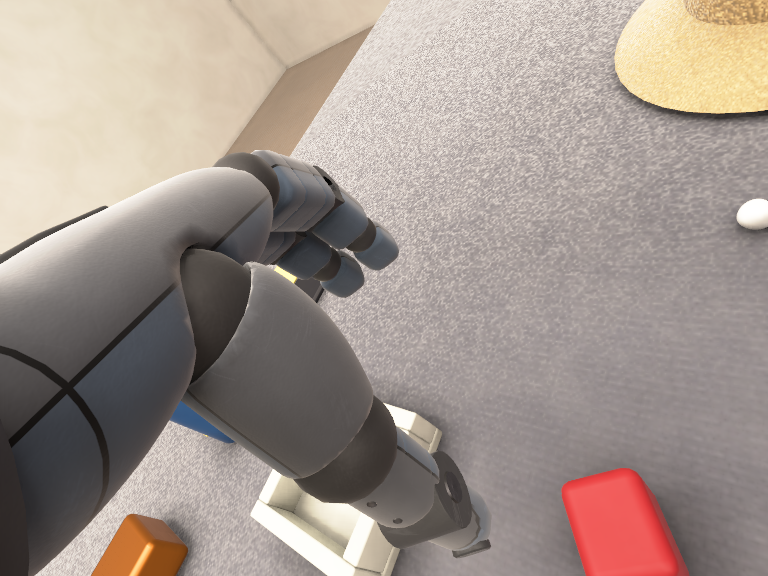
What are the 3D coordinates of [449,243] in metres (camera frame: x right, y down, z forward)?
(0.075, -0.051, 0.511)

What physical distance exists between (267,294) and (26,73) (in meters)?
4.21

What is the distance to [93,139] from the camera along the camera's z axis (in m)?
3.43

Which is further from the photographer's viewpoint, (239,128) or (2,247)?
(239,128)

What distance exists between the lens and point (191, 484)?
541 mm

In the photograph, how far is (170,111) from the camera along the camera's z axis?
3823 millimetres

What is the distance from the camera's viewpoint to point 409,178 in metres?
0.64

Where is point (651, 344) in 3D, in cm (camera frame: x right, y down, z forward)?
(19.5, 4.1, 32.4)

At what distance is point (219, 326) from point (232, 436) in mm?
22

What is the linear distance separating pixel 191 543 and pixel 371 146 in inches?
24.39

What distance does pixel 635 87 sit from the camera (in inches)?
18.17

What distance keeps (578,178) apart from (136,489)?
0.68m

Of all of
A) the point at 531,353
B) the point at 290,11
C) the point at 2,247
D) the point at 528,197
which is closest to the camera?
the point at 531,353

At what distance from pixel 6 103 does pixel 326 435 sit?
13.593 ft

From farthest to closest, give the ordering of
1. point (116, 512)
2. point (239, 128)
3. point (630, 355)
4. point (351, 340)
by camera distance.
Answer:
point (239, 128) → point (116, 512) → point (351, 340) → point (630, 355)

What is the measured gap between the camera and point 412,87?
79.5 cm

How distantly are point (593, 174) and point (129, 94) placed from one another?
4.14m

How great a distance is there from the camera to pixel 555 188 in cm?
46.3

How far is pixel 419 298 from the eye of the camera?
49.0 centimetres

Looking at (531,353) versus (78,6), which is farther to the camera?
(78,6)

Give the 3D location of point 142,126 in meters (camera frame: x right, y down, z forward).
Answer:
(-1.996, -1.335, 3.670)

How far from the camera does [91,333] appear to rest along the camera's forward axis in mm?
51

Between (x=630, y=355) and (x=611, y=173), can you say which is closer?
(x=630, y=355)
